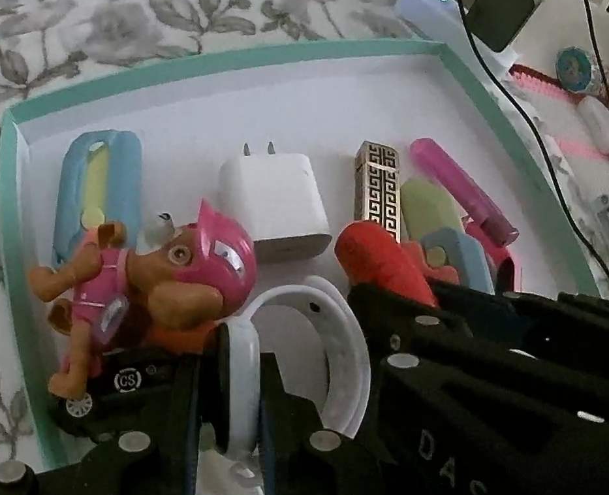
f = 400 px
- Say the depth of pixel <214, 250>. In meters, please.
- about 0.115 meters
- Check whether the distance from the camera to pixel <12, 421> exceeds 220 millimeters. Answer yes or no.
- no
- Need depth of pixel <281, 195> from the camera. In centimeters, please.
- about 16.6 centimeters
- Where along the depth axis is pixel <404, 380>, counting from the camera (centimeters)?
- about 7.8 centimeters
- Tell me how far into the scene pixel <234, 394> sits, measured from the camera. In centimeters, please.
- about 9.3 centimeters
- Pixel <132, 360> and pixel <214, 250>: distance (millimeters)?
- about 50 millimeters
